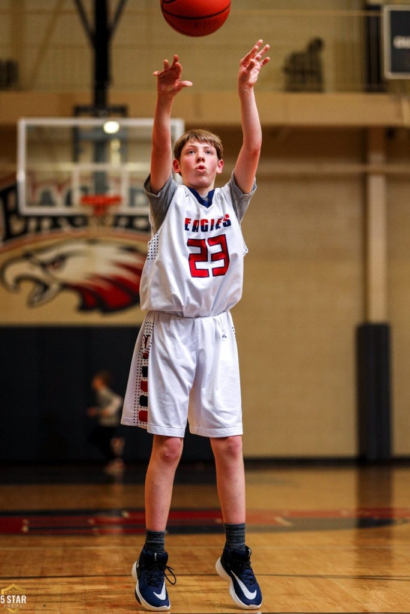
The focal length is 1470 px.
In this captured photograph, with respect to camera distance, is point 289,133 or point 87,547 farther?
point 289,133

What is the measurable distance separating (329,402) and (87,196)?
19.2ft

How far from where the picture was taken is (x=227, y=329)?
225 inches

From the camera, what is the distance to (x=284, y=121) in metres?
20.1

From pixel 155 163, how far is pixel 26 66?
15460 mm

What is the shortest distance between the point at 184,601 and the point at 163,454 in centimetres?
54

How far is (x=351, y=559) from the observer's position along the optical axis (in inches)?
273

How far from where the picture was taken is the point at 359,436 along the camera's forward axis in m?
22.0

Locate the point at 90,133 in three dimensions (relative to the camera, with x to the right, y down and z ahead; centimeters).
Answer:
(-138, -209, 1767)

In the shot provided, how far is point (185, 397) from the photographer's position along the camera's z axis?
18.2ft

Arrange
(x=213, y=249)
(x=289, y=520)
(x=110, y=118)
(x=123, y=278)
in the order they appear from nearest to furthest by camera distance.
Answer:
(x=213, y=249) < (x=289, y=520) < (x=110, y=118) < (x=123, y=278)

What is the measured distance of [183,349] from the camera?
5.54 meters

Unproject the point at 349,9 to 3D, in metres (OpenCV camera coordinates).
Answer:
(2.10, -4.35, 21.44)

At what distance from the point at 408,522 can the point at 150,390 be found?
4.77 meters

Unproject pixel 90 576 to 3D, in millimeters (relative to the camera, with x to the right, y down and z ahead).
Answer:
(-479, 1133, 6161)

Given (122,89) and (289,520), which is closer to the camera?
(289,520)

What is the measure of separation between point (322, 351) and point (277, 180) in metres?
2.66

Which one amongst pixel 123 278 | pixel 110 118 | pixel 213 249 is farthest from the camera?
pixel 123 278

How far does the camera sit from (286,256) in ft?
72.4

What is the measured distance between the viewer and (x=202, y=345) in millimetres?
5584

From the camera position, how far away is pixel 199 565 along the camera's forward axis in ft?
22.2

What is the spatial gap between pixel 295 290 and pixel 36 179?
5057 millimetres
